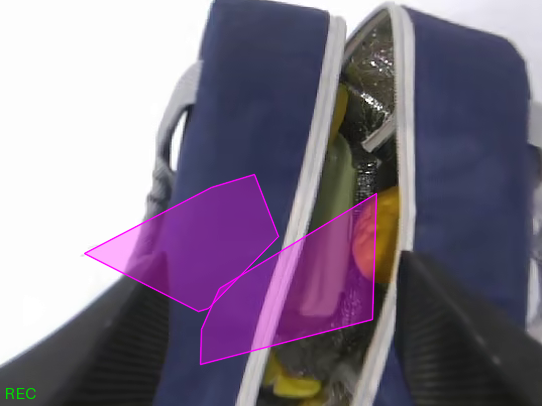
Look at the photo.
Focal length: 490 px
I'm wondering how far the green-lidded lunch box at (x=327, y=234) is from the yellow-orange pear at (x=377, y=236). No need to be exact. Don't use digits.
three centimetres
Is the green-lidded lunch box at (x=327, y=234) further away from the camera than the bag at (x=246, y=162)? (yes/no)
yes
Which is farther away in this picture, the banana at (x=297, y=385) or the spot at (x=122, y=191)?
the spot at (x=122, y=191)
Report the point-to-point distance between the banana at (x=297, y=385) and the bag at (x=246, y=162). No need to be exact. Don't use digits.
fifteen centimetres
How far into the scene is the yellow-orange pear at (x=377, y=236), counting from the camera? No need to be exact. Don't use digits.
thirty-three centimetres
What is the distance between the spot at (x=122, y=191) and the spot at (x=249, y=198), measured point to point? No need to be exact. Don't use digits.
twenty-six centimetres
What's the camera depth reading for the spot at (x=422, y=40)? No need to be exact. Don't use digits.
twenty-one centimetres
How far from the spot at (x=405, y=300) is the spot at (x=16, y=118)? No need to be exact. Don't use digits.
forty-five centimetres
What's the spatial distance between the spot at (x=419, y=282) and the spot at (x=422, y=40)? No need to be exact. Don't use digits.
fourteen centimetres
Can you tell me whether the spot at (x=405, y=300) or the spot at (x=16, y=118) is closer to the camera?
the spot at (x=405, y=300)
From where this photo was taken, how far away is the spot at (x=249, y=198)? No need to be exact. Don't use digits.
twenty centimetres
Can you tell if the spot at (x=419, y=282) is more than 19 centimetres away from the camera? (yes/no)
no
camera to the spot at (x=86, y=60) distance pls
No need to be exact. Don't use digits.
forty-six centimetres
